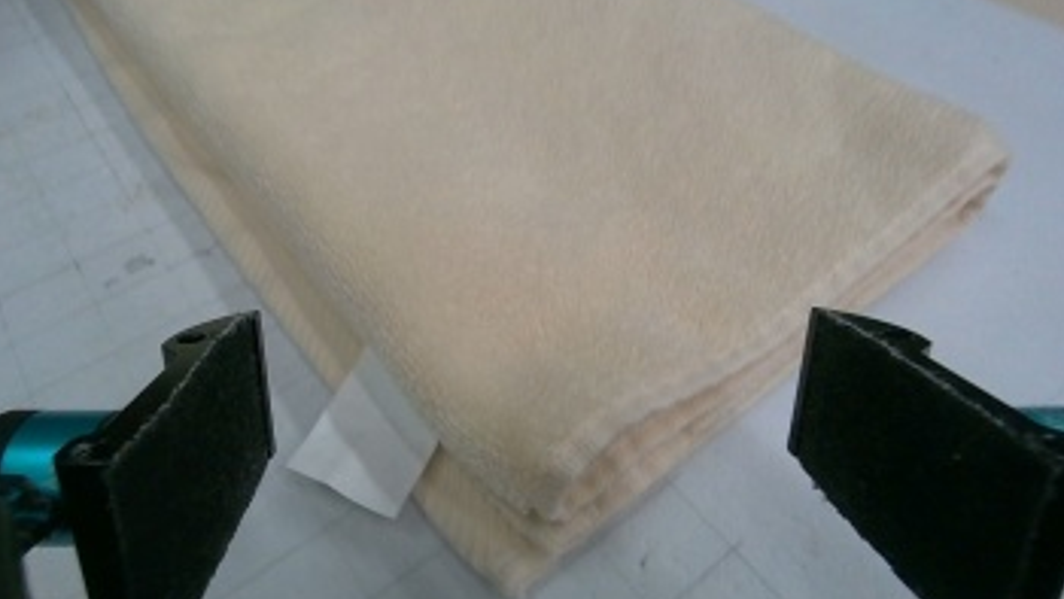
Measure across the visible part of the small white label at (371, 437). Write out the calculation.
True span ≈ 2.7 cm
Edge pixels: (328, 407), (420, 471)
Apparent span = √((420 − 328)² + (471 − 407)²) = 112 px
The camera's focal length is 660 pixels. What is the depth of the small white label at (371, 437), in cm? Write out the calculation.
Distance = focal length × true span ÷ apparent span = 660 × 2.7 ÷ 112 = 15.9 cm
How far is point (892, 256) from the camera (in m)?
0.172
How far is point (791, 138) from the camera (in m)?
0.187
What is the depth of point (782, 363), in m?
0.163
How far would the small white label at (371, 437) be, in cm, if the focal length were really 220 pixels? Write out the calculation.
Distance = focal length × true span ÷ apparent span = 220 × 2.7 ÷ 112 = 5.3 cm
